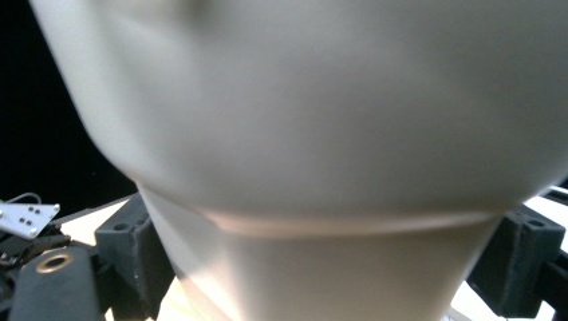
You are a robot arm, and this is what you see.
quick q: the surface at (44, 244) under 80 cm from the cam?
yes
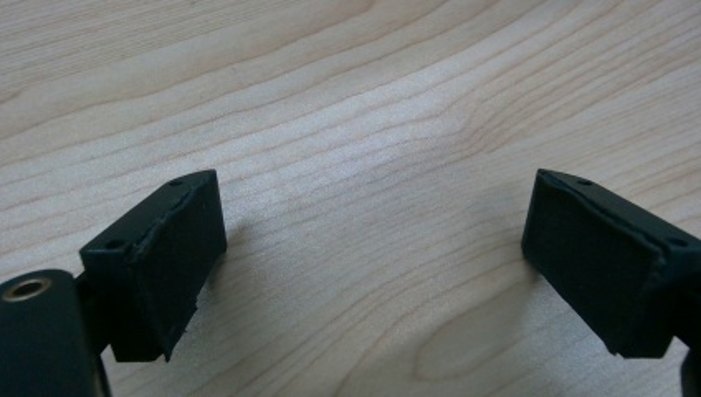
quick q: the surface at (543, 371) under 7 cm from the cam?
no
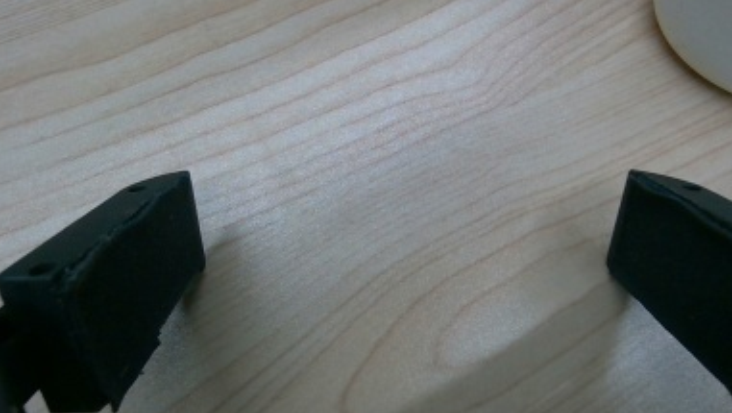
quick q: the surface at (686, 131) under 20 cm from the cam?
yes
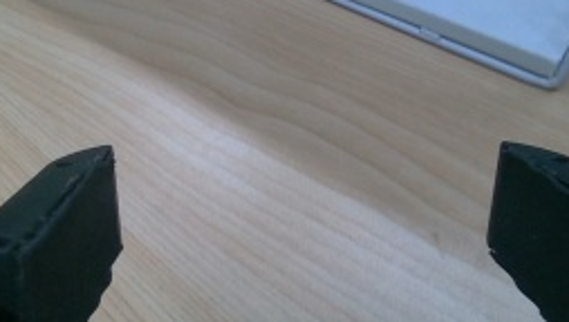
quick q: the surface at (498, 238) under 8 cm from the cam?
no
